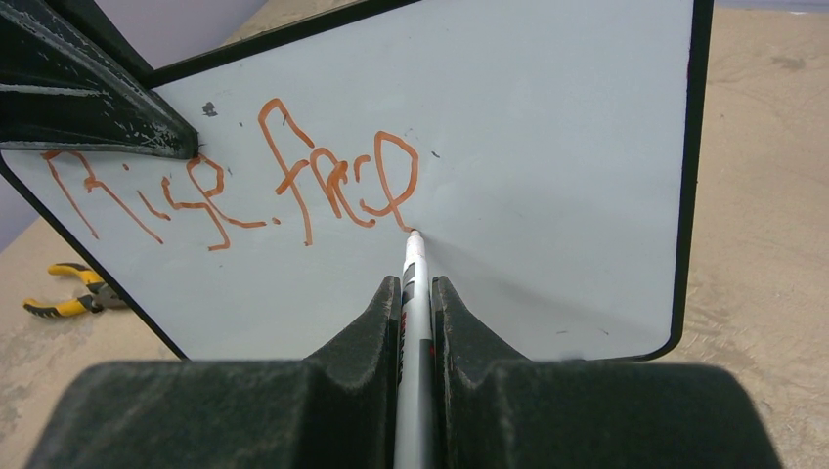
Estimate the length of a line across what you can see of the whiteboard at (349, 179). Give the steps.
Real size ≈ 29.6 cm
Edges: (20, 179), (681, 179)
Size in pixels = 681 - 20 = 661 px
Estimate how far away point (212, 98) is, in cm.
16.8
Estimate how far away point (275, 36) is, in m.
0.16
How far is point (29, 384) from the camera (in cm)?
38.6
